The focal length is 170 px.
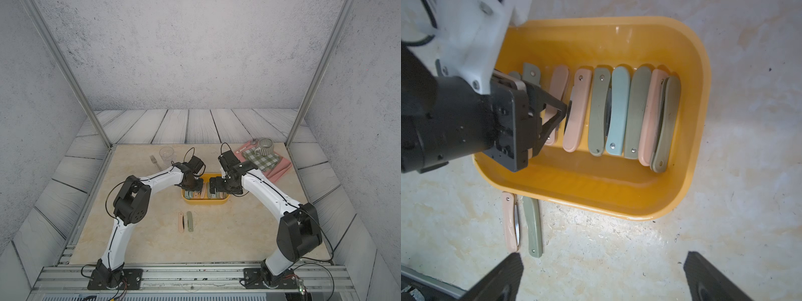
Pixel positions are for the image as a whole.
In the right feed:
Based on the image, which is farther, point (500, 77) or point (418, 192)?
point (418, 192)

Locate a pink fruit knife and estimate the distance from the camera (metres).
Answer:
(559,77), 0.219 metres

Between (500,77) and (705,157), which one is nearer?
(500,77)

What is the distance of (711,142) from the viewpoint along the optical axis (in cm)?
19.2

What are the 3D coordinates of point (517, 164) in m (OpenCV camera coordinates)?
(-0.070, 0.011, 0.143)

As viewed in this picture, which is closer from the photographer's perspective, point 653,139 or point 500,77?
point 500,77

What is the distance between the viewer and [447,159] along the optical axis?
0.119 m

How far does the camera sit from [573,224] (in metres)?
0.252

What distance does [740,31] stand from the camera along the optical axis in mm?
173

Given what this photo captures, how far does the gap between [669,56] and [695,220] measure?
0.180 meters

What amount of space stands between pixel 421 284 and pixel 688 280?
22.00 inches

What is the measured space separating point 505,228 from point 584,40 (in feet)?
0.928

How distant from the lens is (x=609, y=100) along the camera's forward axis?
208mm

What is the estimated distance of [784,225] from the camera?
0.593ft

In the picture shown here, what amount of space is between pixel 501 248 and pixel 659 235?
27.0cm

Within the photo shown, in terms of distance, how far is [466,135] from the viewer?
0.125 meters

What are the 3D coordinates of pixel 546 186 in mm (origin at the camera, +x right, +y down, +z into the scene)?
(-65, 40, 201)

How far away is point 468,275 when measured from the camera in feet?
1.075
